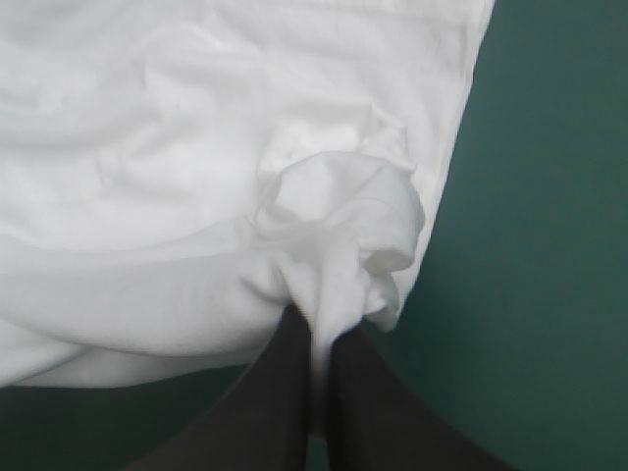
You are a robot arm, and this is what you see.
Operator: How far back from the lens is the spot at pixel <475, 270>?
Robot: 27 centimeters.
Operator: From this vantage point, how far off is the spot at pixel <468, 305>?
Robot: 26 centimeters.
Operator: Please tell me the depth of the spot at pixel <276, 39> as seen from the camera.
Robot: 29 centimeters.
